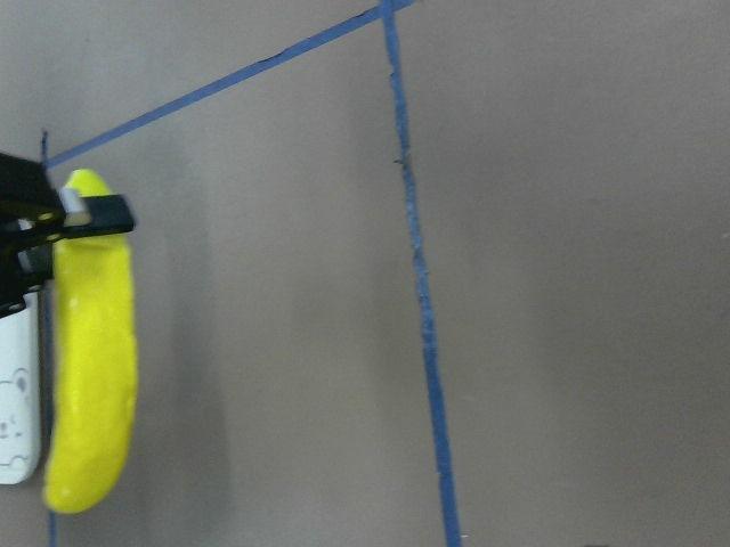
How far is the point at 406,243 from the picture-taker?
1.119 ft

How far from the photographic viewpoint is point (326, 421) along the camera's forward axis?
35.7 centimetres

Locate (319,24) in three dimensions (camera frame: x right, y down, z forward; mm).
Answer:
(-34, -180, 383)

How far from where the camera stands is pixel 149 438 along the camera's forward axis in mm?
427

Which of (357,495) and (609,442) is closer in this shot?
(609,442)

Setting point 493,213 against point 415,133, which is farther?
point 415,133

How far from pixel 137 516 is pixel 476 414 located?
29.7 centimetres

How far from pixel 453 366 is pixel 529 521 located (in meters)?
0.10

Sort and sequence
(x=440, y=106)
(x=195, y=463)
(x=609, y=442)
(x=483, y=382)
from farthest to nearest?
(x=195, y=463) > (x=440, y=106) > (x=483, y=382) > (x=609, y=442)

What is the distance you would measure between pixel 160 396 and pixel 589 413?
0.32 metres

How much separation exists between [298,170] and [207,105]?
0.11 metres

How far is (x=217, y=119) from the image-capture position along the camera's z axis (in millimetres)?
419

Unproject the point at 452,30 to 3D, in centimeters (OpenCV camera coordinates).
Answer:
(5.5, -15.5, 33.8)

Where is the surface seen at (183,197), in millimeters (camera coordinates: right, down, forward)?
(-149, -60, 429)

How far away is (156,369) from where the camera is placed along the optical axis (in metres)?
0.43

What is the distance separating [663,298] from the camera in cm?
27.6

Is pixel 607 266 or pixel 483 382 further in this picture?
pixel 483 382

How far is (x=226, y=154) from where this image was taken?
16.24 inches

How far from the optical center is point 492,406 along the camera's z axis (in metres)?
0.31

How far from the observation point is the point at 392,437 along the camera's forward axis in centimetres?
33.6

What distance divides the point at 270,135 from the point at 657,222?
265 millimetres

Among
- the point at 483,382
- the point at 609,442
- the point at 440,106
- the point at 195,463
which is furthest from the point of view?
the point at 195,463

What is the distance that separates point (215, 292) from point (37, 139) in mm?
280
